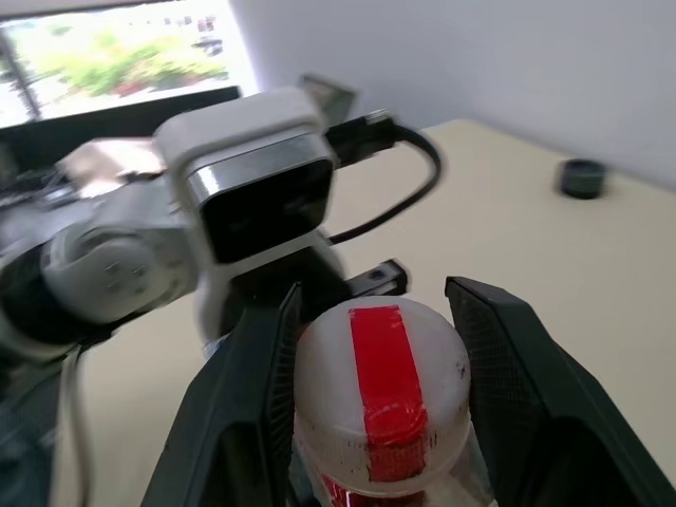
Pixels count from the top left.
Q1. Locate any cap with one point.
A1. (381, 386)

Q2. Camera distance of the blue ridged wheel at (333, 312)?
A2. can't see any blue ridged wheel

